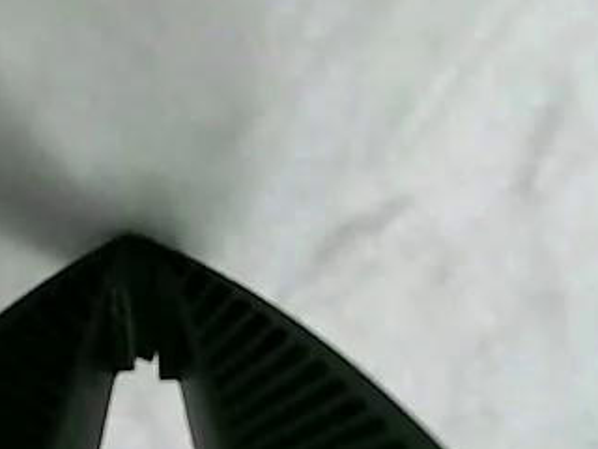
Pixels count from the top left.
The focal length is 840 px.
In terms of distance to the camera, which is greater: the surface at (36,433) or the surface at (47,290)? surface at (47,290)
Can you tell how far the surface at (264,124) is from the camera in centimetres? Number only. 13.8
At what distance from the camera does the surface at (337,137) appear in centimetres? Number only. 14.2
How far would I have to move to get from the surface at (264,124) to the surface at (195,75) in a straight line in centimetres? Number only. 1.5
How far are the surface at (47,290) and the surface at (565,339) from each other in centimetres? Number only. 11.3
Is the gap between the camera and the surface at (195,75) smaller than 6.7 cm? No.
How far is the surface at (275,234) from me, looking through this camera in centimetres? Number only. 15.5
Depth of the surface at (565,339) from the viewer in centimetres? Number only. 18.5
